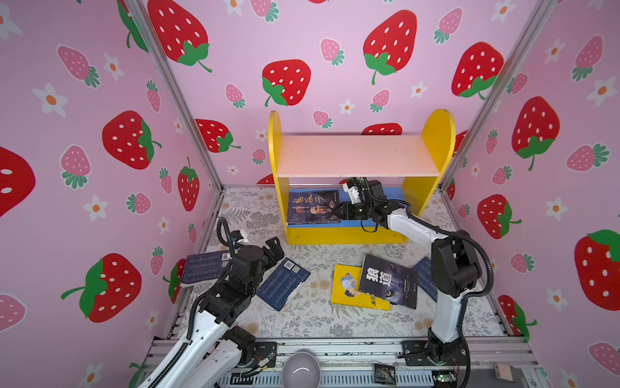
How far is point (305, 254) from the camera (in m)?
0.989
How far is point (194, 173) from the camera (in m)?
1.057
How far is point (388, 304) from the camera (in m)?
0.841
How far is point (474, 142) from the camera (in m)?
1.044
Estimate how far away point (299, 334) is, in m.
0.796
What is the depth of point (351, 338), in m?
0.792
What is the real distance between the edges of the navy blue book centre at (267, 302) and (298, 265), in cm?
17.6
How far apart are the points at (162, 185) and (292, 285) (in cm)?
59.2
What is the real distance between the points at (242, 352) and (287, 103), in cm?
87.4
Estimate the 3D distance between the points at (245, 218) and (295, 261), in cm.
33.0
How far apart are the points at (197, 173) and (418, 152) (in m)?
0.924
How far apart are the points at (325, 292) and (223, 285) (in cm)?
44.7
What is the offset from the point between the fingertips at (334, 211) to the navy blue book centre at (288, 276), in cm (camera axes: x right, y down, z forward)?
-17.7, 25.2, -0.9
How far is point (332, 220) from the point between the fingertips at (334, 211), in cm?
4.3
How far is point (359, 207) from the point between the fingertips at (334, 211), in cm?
13.4
